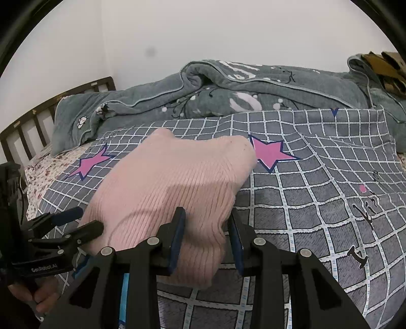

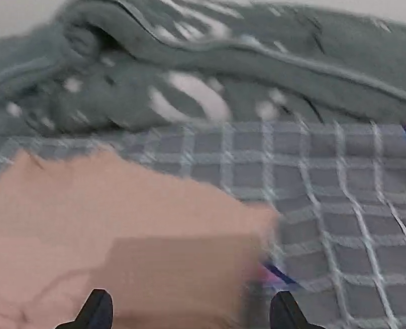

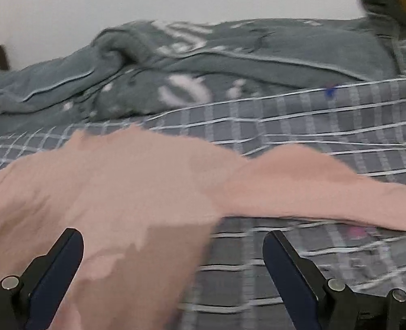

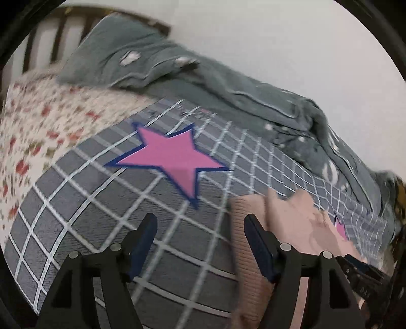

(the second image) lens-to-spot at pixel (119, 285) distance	7.6 in
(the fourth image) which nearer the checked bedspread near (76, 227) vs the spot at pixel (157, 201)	the checked bedspread near (76, 227)
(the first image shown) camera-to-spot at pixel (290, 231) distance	5.5 in
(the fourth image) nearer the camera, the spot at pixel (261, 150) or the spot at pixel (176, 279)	the spot at pixel (176, 279)
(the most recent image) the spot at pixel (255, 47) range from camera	22.6 in
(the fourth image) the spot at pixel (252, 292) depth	4.0 in
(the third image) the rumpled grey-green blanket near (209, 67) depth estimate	17.6 in
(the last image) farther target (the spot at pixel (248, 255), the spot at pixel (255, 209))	the spot at pixel (255, 209)
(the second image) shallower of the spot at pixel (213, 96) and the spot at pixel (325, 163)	the spot at pixel (325, 163)
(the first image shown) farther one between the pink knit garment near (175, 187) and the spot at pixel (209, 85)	the spot at pixel (209, 85)
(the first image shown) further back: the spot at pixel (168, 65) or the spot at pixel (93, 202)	the spot at pixel (168, 65)
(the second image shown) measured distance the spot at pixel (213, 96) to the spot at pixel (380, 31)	13.0 in
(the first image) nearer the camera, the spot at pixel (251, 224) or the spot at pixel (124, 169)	the spot at pixel (251, 224)
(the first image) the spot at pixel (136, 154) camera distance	9.4 in
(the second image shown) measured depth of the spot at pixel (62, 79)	15.8 in
